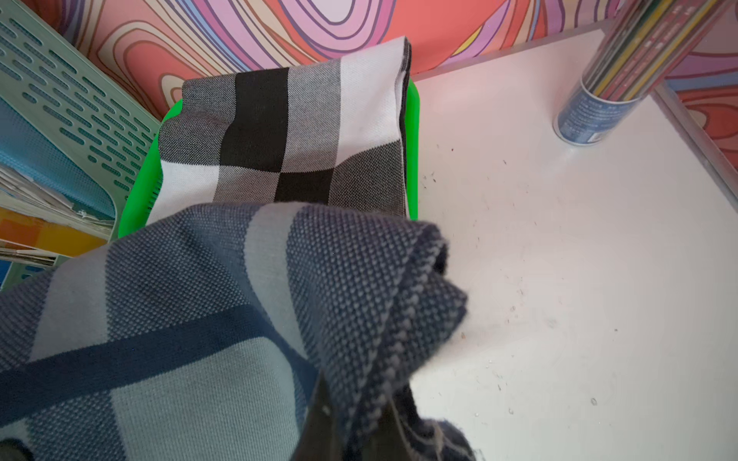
The surface at (114, 352) is how far from the camera? [inches] Round it.
6 in.
Find which of the surface at (253, 138) and the surface at (182, 34) lies farther from the camera.
The surface at (182, 34).
Please tell me the depth of the surface at (180, 179) as seen from the camera. [inches] Round it.
13 in.
